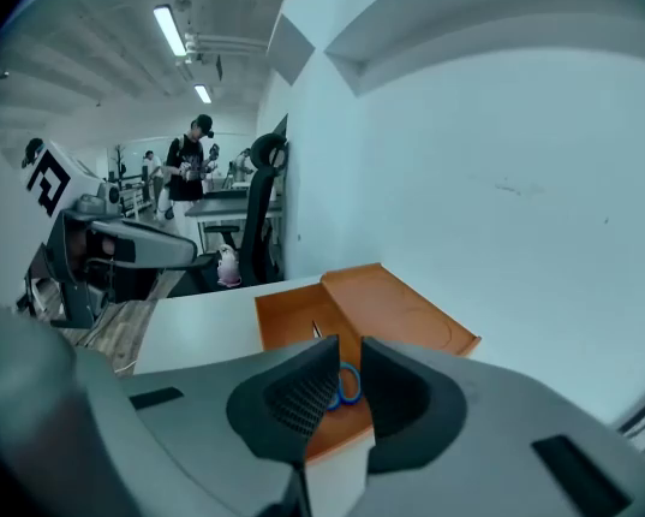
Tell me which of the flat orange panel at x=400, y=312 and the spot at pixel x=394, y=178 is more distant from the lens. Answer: The spot at pixel x=394, y=178
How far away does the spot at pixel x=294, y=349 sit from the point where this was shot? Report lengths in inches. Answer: Roughly 3.7 in
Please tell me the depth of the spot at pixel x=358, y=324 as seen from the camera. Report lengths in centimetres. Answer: Roughly 25.6 cm
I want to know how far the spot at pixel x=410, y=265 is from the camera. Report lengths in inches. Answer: Roughly 18.9 in
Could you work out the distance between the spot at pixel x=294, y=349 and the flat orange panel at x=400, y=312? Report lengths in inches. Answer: Roughly 9.1 in
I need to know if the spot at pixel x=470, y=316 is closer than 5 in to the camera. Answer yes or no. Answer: No
